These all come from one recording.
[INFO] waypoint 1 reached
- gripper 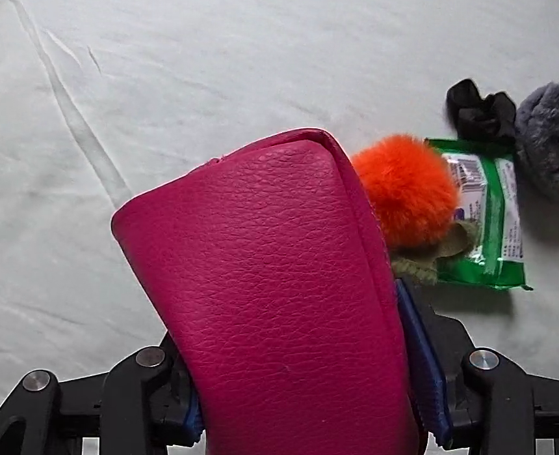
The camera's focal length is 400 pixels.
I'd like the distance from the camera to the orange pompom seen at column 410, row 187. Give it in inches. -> 7.6
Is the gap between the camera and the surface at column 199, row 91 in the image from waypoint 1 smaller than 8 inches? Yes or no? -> No
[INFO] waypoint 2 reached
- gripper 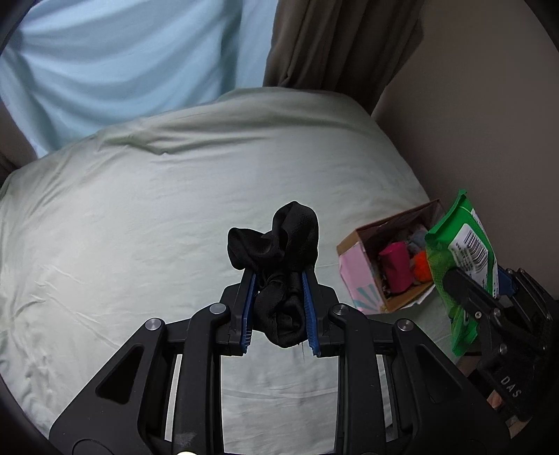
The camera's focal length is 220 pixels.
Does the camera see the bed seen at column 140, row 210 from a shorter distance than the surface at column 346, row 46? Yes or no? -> Yes
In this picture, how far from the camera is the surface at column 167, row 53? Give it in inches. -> 17.3
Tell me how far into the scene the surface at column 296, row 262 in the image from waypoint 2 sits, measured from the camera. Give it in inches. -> 4.1
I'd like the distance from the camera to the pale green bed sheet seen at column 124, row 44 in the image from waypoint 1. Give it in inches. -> 10.5
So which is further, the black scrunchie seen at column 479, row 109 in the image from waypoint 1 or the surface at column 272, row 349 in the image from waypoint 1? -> black scrunchie seen at column 479, row 109 in the image from waypoint 1
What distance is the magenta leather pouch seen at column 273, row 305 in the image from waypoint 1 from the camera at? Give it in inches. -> 3.5
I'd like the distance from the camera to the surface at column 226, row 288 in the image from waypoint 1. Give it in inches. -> 3.5
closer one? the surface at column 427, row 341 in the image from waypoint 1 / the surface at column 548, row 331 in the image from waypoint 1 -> surface at column 427, row 341 in the image from waypoint 1
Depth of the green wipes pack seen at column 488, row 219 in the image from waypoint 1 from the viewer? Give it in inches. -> 8.3
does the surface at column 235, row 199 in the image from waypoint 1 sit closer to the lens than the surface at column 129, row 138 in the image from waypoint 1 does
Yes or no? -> Yes
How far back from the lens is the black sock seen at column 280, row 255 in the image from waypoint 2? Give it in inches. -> 4.0
